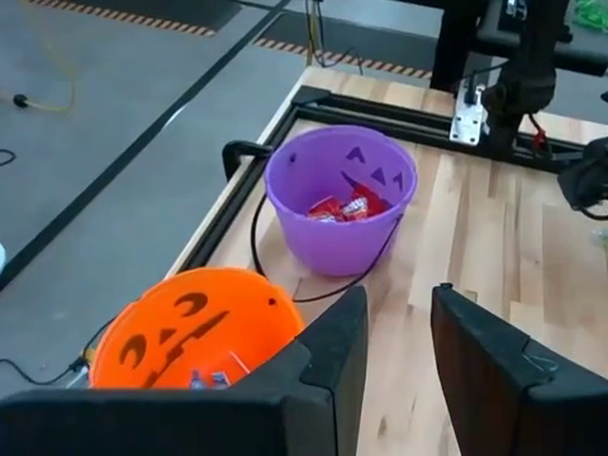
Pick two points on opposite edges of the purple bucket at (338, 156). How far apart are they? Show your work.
Real size ≈ 18.8 cm
Opposite edges: (321, 128), (373, 261)
Apparent size = √((373 − 321)² + (261 − 128)²) = 143 px
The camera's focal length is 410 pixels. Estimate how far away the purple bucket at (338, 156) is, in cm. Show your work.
Depth = focal length × real size / apparent size = 410 × 18.8 / 143 = 53.9 cm
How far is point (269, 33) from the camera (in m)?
2.76
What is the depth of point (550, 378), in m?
0.06
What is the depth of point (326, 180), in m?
0.59
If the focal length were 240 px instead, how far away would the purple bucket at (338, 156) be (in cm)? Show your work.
Depth = focal length × real size / apparent size = 240 × 18.8 / 143 = 31.6 cm
